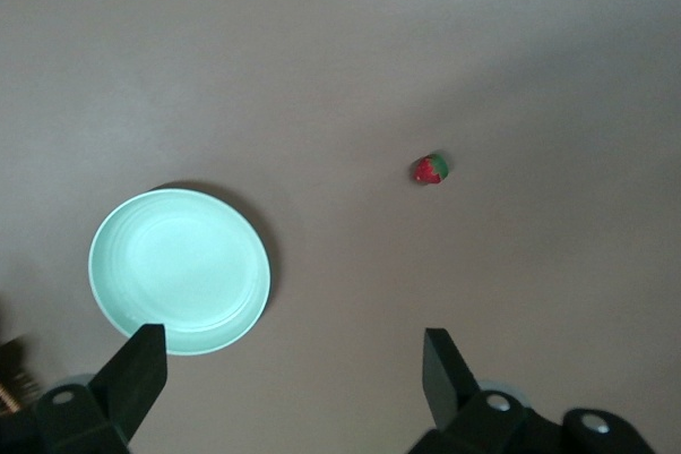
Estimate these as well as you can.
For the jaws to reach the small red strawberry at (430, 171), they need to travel 12.1 cm right, 5.3 cm up and 29.6 cm forward.
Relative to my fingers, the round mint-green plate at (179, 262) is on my left.
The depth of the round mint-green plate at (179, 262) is 49.8 cm.
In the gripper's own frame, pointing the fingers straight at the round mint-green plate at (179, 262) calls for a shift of 15.3 cm left and 5.2 cm down.
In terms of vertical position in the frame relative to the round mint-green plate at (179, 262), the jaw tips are further down.
